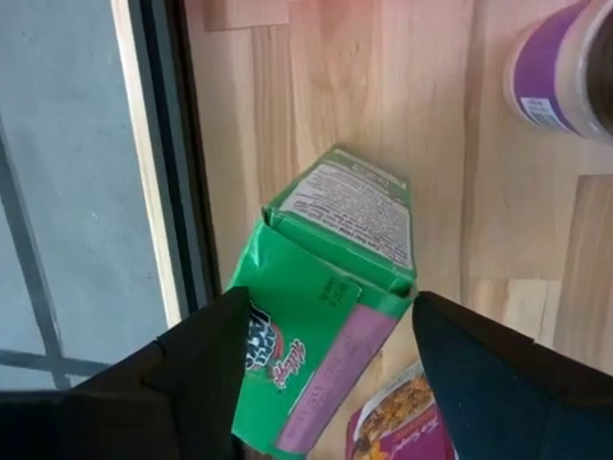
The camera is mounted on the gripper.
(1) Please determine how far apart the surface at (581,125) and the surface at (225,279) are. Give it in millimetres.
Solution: The distance of the surface at (581,125) from the surface at (225,279) is about 189 millimetres.
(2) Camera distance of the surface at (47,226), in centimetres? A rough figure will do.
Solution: The range from the camera to the surface at (47,226) is 127 centimetres.
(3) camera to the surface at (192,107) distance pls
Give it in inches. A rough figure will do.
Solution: The z-distance from the camera to the surface at (192,107) is 9 inches.
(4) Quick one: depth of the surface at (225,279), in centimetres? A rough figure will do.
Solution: The distance from the camera to the surface at (225,279) is 25 centimetres.
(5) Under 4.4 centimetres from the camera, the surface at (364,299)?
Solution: no
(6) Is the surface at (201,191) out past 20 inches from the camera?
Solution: no
